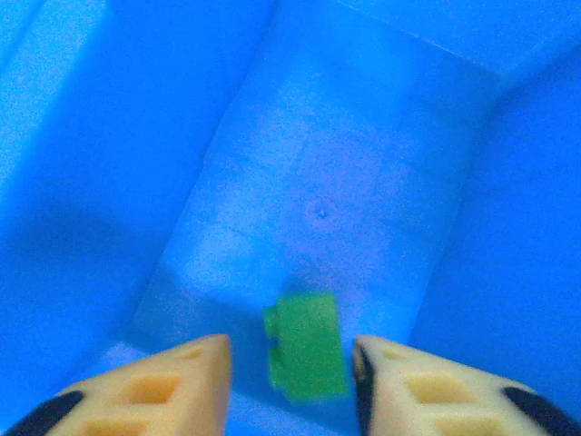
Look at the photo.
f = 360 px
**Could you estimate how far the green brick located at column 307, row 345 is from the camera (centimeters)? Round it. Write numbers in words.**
Thirteen centimetres.

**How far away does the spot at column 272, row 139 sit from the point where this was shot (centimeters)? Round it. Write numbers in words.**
Eighteen centimetres.

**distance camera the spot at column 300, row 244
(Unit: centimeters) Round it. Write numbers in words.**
Seventeen centimetres.

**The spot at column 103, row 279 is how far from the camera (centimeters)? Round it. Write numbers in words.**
Eleven centimetres.

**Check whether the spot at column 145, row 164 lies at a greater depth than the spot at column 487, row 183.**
No.

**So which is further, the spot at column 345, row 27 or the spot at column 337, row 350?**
The spot at column 345, row 27.

